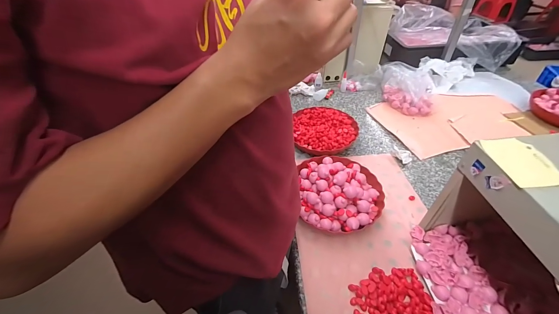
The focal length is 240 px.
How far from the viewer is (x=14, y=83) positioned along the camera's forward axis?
13.6cm

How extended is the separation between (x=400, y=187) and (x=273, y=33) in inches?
25.13

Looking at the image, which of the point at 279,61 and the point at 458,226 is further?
the point at 458,226

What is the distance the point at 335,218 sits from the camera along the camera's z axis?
585 mm

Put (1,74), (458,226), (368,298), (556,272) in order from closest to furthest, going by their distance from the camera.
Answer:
1. (1,74)
2. (556,272)
3. (368,298)
4. (458,226)

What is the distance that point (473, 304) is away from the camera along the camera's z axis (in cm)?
45.0

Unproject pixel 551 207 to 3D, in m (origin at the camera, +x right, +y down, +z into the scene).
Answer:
(0.349, 0.065, 0.312)

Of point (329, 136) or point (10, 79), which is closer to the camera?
point (10, 79)

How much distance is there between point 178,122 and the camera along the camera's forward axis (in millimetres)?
188

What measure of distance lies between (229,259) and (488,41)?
143.3 centimetres

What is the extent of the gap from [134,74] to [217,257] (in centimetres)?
27.5

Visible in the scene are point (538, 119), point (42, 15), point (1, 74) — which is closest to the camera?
point (1, 74)

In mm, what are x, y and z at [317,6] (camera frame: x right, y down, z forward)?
(28, -111, 179)

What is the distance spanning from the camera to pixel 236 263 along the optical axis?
0.370 metres

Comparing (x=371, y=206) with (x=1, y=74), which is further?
(x=371, y=206)

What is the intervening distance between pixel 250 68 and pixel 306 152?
59.7cm

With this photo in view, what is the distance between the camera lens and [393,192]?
683 millimetres

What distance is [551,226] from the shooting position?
30.4 cm

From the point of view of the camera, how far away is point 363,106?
99.2 centimetres

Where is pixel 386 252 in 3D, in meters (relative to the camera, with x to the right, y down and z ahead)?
(0.244, 0.216, 0.552)

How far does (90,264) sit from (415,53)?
55.59 inches

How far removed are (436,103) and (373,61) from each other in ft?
1.093

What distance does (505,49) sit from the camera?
1.109m
